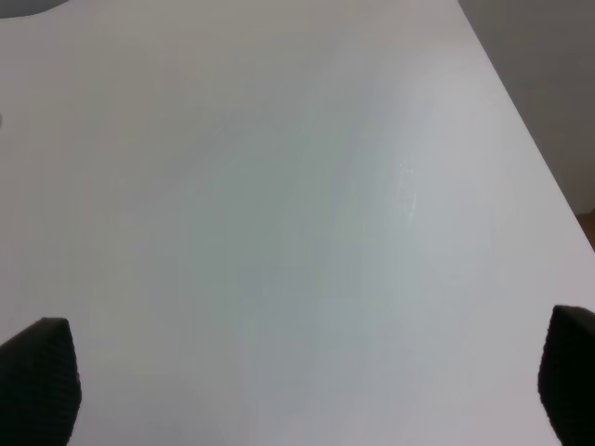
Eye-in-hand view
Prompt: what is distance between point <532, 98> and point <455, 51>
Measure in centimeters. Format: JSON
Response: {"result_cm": 42.2}

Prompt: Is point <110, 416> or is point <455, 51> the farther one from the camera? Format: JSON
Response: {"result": "point <455, 51>"}

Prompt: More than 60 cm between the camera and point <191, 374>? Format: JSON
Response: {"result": false}

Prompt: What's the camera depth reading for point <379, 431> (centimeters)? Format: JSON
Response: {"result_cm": 31.6}

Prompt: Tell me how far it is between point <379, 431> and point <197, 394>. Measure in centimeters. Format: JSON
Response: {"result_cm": 10.7}

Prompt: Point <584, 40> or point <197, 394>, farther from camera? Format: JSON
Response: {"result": "point <584, 40>"}

